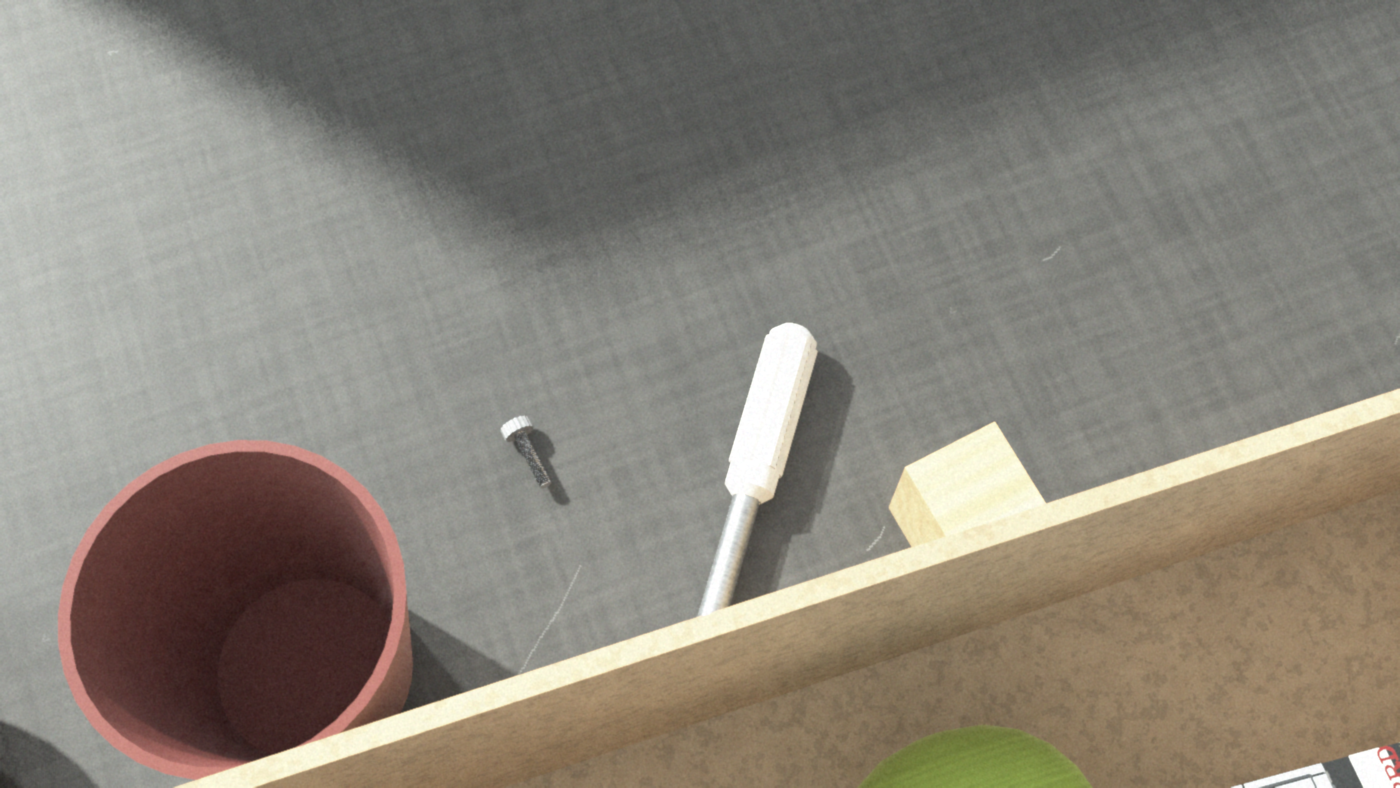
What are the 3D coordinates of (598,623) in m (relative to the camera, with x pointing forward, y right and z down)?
(0.478, -0.030, 0.069)

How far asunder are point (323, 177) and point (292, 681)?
169 millimetres

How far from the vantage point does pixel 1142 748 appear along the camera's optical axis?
1.519ft

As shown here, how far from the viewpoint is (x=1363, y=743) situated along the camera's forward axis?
46.4 cm

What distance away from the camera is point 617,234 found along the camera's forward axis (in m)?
0.52

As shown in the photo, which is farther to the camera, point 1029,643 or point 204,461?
point 1029,643

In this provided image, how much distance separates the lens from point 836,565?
1.591 ft

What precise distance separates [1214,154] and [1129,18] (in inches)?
2.30

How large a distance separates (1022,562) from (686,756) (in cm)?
12.4

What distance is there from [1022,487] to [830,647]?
77 mm

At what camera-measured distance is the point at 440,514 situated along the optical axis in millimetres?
490

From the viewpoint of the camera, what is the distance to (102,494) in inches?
19.36

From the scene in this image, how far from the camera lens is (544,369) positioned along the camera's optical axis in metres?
0.51

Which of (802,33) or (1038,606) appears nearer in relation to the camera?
(1038,606)

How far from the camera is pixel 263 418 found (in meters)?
0.50

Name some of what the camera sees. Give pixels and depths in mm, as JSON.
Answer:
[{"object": "bolt", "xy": [519, 435], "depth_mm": 492}, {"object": "screwdriver", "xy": [760, 450], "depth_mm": 481}]

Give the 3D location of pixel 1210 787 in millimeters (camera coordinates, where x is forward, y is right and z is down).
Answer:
(459, 147, 113)

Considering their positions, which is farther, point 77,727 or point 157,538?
point 77,727
